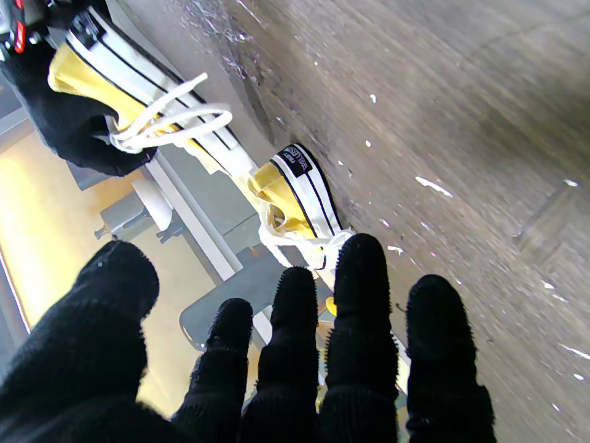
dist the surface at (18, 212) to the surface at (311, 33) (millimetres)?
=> 786 millimetres
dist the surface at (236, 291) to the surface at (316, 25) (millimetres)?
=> 474 millimetres
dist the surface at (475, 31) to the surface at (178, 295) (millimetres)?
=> 583 millimetres
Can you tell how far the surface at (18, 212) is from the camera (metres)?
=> 0.696 metres.
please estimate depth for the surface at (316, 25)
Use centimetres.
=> Its depth is about 19.5 centimetres.
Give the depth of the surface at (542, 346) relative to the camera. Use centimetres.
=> The camera is 19.3 centimetres from the surface at (542, 346).
